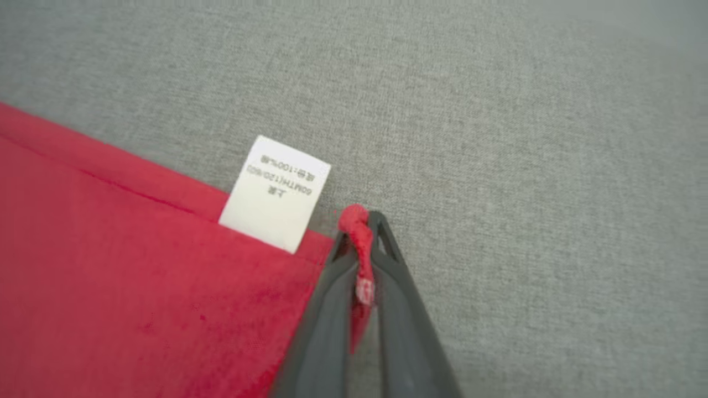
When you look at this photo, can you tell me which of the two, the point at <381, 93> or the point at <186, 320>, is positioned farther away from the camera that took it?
point at <381, 93>
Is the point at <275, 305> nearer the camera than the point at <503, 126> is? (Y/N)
Y.
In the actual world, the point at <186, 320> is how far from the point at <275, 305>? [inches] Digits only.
1.1
